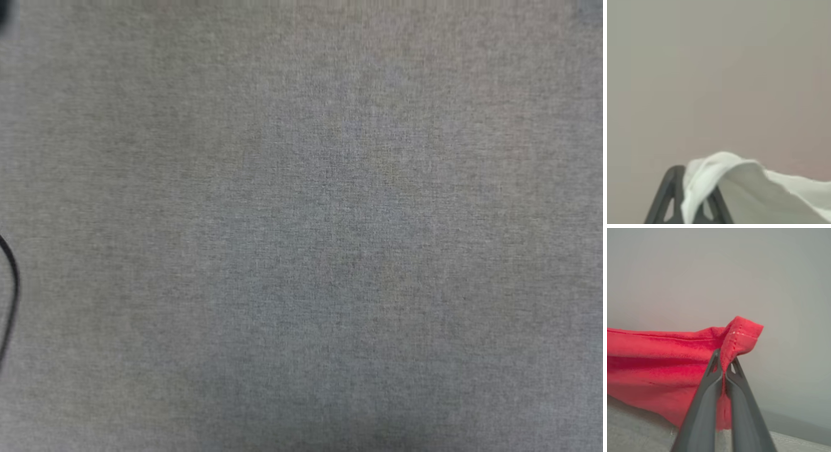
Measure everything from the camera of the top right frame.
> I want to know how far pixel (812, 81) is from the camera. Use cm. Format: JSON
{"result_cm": 37.5}
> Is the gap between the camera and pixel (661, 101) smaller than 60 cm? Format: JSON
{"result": true}
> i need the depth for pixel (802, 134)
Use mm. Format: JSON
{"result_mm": 392}
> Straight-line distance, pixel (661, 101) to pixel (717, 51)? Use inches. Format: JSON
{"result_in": 2.8}
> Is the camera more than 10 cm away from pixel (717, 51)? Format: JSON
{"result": true}
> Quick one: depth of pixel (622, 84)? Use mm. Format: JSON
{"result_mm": 321}
